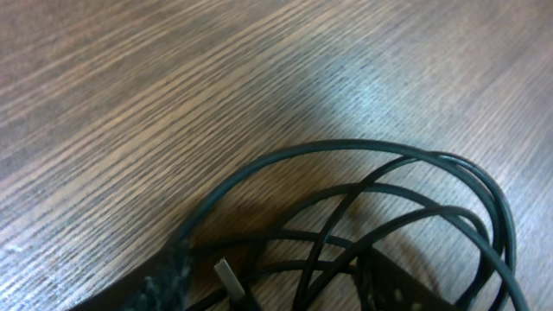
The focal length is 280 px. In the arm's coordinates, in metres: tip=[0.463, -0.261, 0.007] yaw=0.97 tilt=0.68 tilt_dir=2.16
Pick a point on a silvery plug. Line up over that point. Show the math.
Silvery plug: pixel (226, 276)
Spot straight below the gripper: (262, 248)
Error right in the image ≈ -0.015 m
Error up in the image ≈ -0.009 m
Image right, in the arm's axes = (cos(yaw), sin(yaw)) = (cos(0.97), sin(0.97)) = (0.565, 0.825)
Image up, in the arm's axes = (-sin(yaw), cos(yaw)) = (-0.825, 0.565)
Move = error right × image right + error up × image up = -0.015 × (0.565, 0.825) + (-0.009) × (-0.825, 0.565) = (-0.001, -0.017) m
Goal = tip + move = (0.463, -0.261) + (-0.001, -0.017) = (0.462, -0.278) m
Distance to move = √((-0.001)² + (-0.017)²) = 0.017 m
Lined up before moving (within 0.02 m)? 0.017 < 0.02, so yes
